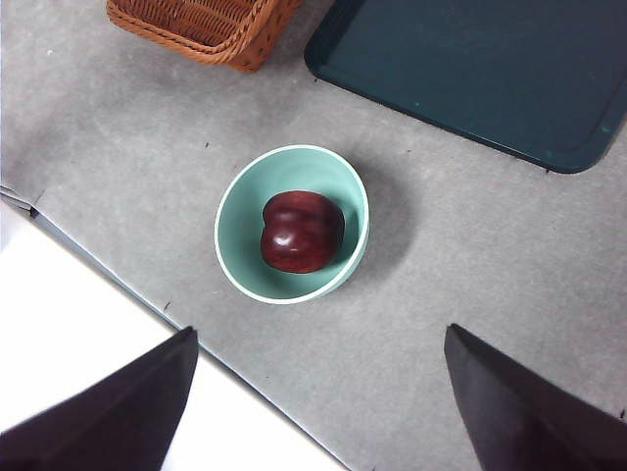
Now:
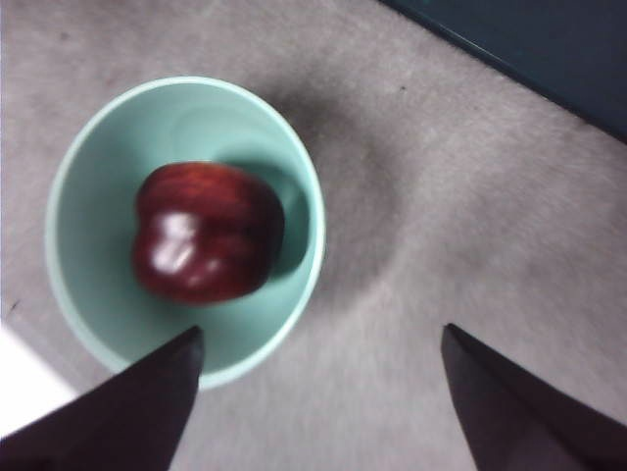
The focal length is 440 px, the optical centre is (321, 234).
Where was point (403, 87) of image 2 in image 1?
[408, 150]
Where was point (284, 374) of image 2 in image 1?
[347, 325]
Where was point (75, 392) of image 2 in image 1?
[206, 357]
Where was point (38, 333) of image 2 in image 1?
[182, 320]
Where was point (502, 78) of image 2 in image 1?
[465, 140]
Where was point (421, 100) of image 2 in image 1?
[420, 156]
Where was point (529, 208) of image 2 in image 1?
[489, 207]
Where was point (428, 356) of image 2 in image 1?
[439, 301]
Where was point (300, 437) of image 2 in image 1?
[359, 365]
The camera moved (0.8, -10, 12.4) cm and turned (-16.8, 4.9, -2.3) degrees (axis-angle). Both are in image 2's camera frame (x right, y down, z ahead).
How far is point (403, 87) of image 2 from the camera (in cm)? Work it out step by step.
In image 1: (408, 150)
Lens distortion: small
Corrected for the turn = (408, 150) rotated by (16.8, -4.9, 2.3) degrees = (383, 10)
Shift in y = 10 − 87 = -77 px
Pixels from centre = 10 − 234 = -224 px
Depth = (focal length × move down − pixels from centre × move ahead) / shift = (440 × (-10) − (-224) × 12.4) / (-77) = (-4400 − (-2777.6)) / (-77) = -1622.4 / (-77) = 21.1 cm
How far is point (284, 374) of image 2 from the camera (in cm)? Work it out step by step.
In image 1: (347, 325)
Lens distortion: small
Corrected for the turn = (347, 325) rotated by (16.8, -4.9, 2.3) degrees = (308, 195)
Shift in y = 195 − 374 = -179 px
Pixels from centre = 195 − 234 = -39 px
Depth = (focal length × move down − pixels from centre × move ahead) / shift = (440 × (-10) − (-39) × 12.4) / (-179) = (-4400 − (-483.6)) / (-179) = -3916.4 / (-179) = 21.9 cm
